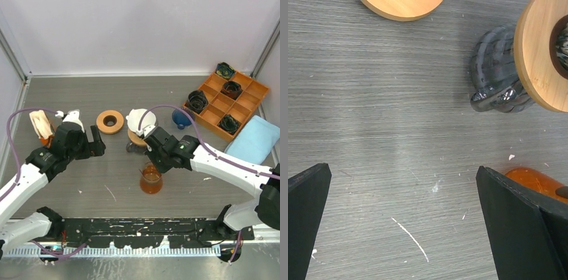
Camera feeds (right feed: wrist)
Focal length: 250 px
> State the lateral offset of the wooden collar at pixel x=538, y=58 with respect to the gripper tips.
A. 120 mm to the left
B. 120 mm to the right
B. 120 mm to the right
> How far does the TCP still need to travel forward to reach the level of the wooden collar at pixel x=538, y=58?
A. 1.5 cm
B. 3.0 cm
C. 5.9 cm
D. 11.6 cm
D. 11.6 cm
